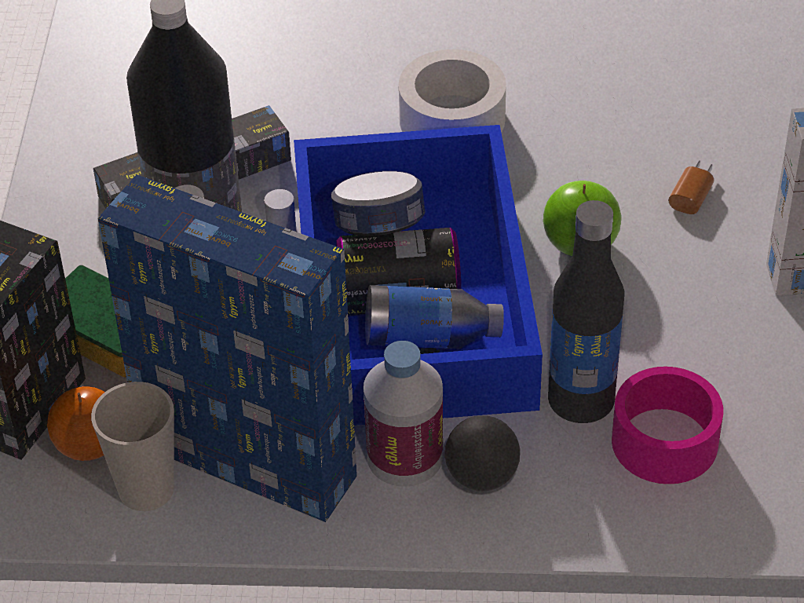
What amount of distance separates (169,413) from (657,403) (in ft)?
1.43

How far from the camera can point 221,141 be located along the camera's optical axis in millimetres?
1778

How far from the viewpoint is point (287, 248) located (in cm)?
153.4

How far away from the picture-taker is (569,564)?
5.478 ft

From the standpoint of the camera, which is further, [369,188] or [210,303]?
[369,188]

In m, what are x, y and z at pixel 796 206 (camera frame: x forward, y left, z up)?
(1.792, -0.354, 0.085)

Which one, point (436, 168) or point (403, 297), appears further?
point (436, 168)

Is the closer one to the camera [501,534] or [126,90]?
[501,534]

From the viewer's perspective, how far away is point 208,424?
5.536ft

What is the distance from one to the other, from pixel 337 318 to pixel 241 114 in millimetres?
552

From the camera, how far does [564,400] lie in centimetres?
176.0

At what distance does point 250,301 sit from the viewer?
153.9 cm

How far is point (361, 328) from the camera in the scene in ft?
6.08

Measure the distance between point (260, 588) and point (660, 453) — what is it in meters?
0.90

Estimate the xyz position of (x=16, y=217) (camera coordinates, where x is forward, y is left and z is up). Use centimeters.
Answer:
(196.7, 38.0, 8.2)

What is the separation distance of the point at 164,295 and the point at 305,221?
28.7 cm

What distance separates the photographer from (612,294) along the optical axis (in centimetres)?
167.1
